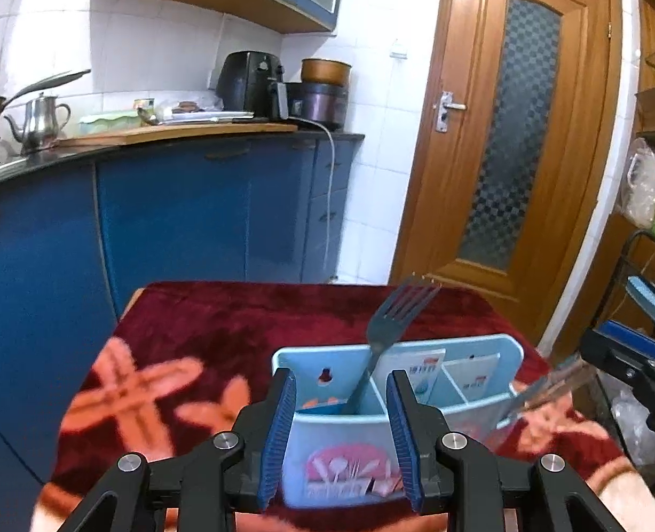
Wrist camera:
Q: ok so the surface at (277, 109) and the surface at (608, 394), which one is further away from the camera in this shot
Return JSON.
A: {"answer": "surface at (277, 109)"}
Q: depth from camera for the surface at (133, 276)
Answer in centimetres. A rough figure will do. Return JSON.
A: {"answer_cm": 63}
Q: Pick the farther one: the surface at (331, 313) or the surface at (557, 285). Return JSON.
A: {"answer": "surface at (557, 285)"}
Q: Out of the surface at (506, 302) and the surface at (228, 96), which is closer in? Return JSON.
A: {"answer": "surface at (228, 96)"}
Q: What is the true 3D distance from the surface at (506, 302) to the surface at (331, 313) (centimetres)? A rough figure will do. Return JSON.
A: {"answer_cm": 130}
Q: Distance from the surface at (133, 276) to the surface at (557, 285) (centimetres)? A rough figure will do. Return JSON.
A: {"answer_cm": 164}
